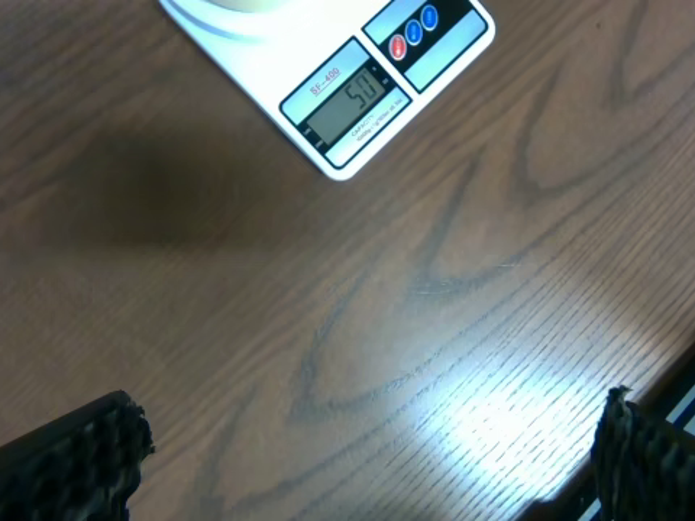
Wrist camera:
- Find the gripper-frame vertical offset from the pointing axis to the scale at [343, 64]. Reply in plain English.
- Looking through the wrist camera, the vertical separation between the gripper's forward line and the scale at [343, 64] is 54 mm up.
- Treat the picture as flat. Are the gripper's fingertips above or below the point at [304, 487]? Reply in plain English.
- The gripper's fingertips appear above the point at [304, 487] in the picture.
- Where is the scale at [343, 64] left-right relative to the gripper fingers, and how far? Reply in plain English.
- Relative to the jaws, the side-to-side position of the scale at [343, 64] is 19 mm to the left.
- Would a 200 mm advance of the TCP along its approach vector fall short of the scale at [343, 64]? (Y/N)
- Y.
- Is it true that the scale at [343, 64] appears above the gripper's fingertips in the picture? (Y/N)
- Y.
